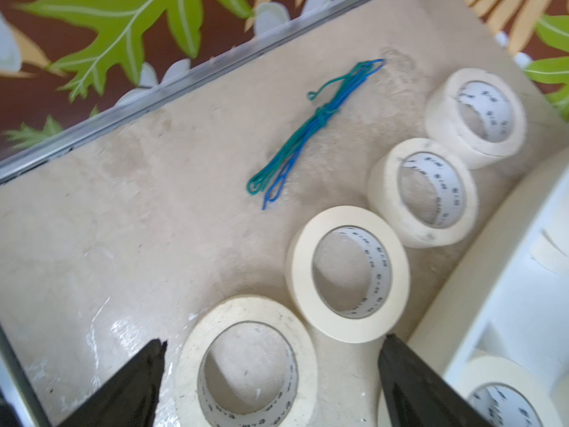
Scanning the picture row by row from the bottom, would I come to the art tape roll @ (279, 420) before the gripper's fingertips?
Yes

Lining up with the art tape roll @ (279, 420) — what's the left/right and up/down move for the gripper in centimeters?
0.1 cm to the right, 14.4 cm down

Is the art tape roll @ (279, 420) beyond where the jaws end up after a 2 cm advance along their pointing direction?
Yes

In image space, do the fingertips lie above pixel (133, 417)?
Yes

